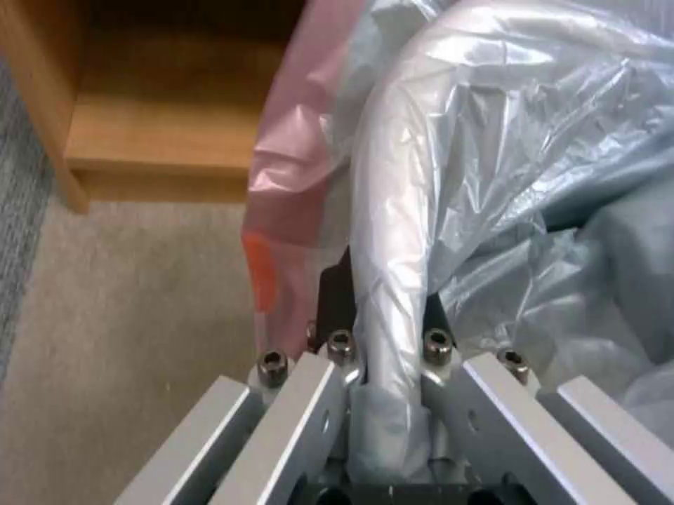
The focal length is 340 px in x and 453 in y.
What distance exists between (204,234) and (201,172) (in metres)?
0.07

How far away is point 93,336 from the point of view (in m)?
0.35

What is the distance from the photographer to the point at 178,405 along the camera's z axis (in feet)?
1.13

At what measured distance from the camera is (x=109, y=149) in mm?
353

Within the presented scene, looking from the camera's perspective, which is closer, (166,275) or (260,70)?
(166,275)

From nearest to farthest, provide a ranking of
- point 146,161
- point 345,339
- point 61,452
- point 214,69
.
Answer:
1. point 345,339
2. point 61,452
3. point 146,161
4. point 214,69

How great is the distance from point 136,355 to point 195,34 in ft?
1.07

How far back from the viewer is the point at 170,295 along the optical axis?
386 mm

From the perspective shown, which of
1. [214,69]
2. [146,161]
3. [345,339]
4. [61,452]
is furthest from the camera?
[214,69]

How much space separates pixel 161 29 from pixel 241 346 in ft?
1.09

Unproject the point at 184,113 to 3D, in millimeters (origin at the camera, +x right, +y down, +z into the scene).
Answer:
(-176, -122, 401)

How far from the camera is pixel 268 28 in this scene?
51.8cm

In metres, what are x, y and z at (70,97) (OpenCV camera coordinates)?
(-0.274, -0.121, 0.353)

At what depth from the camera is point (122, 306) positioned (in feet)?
1.20

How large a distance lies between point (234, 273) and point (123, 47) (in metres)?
0.25

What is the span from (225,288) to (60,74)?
22.6 cm

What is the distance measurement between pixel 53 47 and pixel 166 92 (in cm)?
11.0

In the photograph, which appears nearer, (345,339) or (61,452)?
(345,339)

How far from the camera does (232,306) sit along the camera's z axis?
1.316ft

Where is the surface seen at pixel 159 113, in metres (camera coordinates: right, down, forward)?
(-0.200, -0.119, 0.390)

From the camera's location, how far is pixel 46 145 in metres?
0.33

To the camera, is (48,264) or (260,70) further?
(260,70)

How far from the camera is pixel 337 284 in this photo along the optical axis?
0.398 feet
